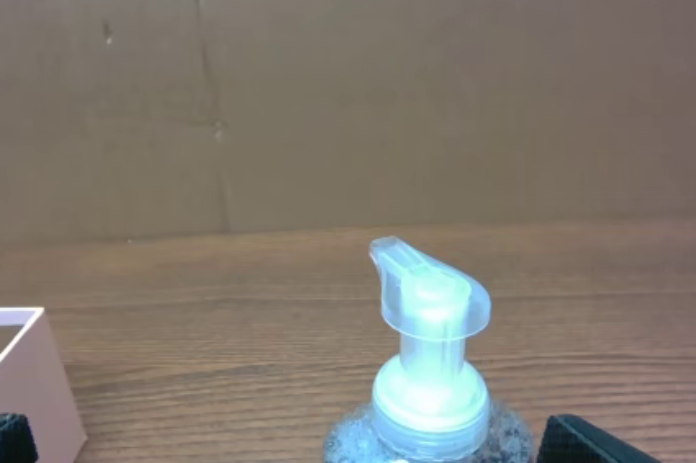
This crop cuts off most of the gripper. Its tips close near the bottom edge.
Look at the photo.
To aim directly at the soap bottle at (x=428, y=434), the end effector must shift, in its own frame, down.
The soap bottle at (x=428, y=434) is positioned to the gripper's right.
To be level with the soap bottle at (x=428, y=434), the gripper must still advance 7.1 cm.
